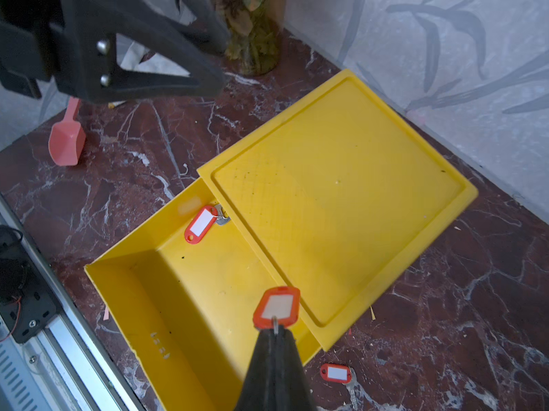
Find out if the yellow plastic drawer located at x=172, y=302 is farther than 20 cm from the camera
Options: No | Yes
Yes
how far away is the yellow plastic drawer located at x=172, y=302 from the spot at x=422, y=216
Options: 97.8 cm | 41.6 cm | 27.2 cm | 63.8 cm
27.2 cm
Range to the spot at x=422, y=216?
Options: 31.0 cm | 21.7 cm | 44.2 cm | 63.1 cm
21.7 cm
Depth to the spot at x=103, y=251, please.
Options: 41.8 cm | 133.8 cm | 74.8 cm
41.8 cm
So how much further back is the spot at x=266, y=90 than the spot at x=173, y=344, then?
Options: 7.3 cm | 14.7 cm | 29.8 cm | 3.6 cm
29.8 cm
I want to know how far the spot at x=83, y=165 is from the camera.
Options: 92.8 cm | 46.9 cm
46.9 cm
